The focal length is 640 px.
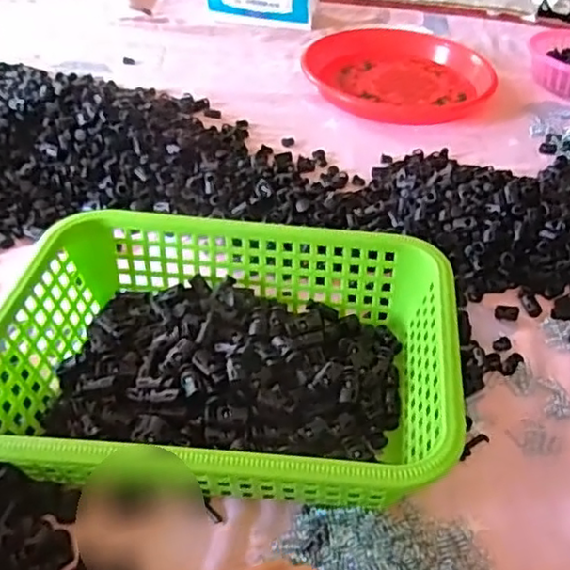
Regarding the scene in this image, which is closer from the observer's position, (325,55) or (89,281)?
(89,281)

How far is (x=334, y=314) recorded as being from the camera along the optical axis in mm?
520

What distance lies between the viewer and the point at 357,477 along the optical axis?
1.112 feet

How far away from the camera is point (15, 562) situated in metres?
0.374

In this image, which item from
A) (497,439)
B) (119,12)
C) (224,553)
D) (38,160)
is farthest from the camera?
(119,12)

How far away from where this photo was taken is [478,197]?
59.8 centimetres

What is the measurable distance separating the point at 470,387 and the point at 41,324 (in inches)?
12.13

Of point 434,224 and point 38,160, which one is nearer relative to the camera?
point 434,224

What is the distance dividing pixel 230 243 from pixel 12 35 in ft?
2.058

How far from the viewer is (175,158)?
653 mm

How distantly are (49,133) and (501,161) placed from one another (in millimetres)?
486

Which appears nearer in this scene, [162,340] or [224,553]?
[224,553]

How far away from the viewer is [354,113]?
0.809 m

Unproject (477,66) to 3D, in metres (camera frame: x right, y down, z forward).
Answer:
(0.262, -0.296, 0.856)

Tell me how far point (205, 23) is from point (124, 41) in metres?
0.128

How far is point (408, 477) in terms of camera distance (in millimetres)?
340

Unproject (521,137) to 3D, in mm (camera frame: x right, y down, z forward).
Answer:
(294, -182, 774)

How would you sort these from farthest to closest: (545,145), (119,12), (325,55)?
1. (119,12)
2. (325,55)
3. (545,145)

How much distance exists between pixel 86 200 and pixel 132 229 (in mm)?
147

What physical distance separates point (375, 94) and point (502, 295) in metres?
0.392

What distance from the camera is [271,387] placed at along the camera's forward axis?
17.27 inches

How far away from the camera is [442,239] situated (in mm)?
585

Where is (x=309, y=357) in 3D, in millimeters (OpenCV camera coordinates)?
(19, 52, 456)
